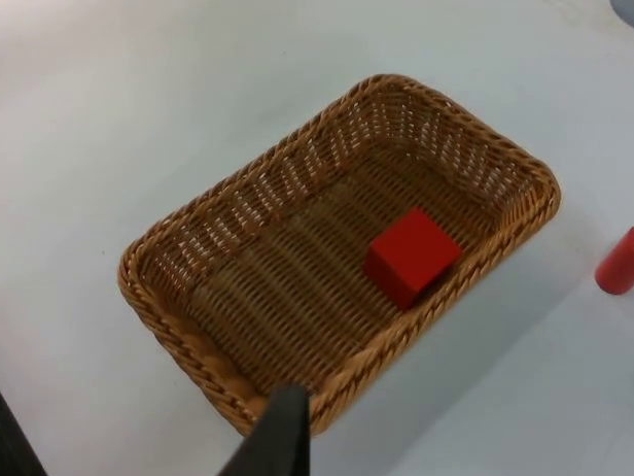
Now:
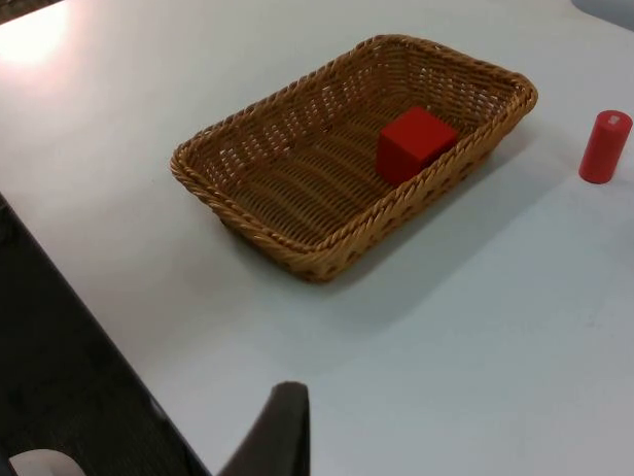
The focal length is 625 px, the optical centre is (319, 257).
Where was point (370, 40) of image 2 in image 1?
[365, 84]
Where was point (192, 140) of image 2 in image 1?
[147, 238]
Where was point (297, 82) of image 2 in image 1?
[276, 149]
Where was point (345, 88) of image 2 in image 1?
[332, 145]
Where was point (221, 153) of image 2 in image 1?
[182, 245]
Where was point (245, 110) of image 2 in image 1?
[211, 192]
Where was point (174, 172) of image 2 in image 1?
[124, 292]
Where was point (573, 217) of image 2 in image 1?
[584, 344]
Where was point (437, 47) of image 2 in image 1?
[446, 106]
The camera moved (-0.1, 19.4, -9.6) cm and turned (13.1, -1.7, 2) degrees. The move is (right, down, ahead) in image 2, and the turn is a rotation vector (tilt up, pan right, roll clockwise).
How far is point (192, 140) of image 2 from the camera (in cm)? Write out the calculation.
Same point in image 1: (147, 238)
Lens distortion: small
Corrected for the turn = (147, 238) rotated by (-13.1, 1.7, -2) degrees = (166, 388)
Parallax in y = 388 − 140 = 248 px
Pixels from centre = 388 − 257 = 131 px
Depth = (focal length × move down − pixels from centre × move ahead) / parallax = (625 × 19.4 − 131 × (-9.6)) / 248 = (12125 − (-1257.6)) / 248 = 13382.6 / 248 = 54.0 cm
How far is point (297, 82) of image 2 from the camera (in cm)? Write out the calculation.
Same point in image 1: (276, 149)
Lens distortion: small
Corrected for the turn = (276, 149) rotated by (-13.1, 1.7, -2) degrees = (294, 294)
Parallax in y = 294 − 82 = 212 px
Pixels from centre = 294 − 257 = 37 px
Depth = (focal length × move down − pixels from centre × move ahead) / parallax = (625 × 19.4 − 37 × (-9.6)) / 212 = (12125 − (-355.2)) / 212 = 12480.2 / 212 = 58.9 cm
